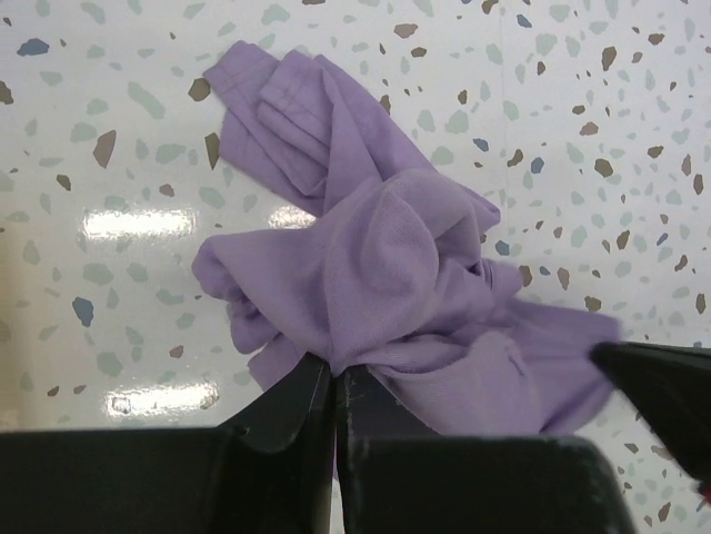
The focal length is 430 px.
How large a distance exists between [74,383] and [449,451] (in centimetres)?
35.2

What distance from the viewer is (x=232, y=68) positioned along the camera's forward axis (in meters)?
0.324

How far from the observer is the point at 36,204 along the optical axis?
0.976 feet

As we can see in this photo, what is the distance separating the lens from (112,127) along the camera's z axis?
30.7 centimetres

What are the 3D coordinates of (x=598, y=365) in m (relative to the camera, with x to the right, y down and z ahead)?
(0.149, 0.060, 0.272)

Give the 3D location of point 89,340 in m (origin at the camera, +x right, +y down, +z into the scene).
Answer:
(-0.196, 0.050, 0.307)

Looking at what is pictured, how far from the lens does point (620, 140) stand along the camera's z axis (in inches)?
15.91

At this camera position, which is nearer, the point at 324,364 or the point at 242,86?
the point at 324,364

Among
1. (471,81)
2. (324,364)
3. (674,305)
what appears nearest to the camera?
(324,364)

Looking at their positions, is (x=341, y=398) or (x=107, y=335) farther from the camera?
(x=107, y=335)

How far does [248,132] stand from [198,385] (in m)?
0.195

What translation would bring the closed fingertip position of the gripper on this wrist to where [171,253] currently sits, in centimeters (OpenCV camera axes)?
(-13.3, -3.7, 17.0)

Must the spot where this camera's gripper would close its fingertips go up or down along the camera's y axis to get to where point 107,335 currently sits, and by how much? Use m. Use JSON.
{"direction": "down", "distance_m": 0.022}

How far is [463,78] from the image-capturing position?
367 millimetres

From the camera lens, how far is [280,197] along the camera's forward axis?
33.5cm

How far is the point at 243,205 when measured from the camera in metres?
0.329

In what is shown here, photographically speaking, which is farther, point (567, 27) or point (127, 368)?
point (567, 27)

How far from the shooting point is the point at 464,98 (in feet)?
1.206

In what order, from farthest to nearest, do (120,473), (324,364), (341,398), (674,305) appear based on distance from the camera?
(674,305), (324,364), (341,398), (120,473)

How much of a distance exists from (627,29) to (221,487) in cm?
51.3

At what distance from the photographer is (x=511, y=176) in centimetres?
37.9

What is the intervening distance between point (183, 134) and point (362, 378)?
0.284 metres

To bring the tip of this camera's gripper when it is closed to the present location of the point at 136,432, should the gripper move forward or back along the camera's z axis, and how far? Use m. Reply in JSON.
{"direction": "back", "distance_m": 0.114}

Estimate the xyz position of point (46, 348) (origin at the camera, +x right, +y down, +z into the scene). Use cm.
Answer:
(-22.3, 5.5, 30.1)

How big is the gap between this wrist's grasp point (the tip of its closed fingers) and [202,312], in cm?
20.9

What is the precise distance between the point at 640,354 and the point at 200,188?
0.312 m

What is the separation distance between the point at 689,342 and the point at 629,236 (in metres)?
0.129
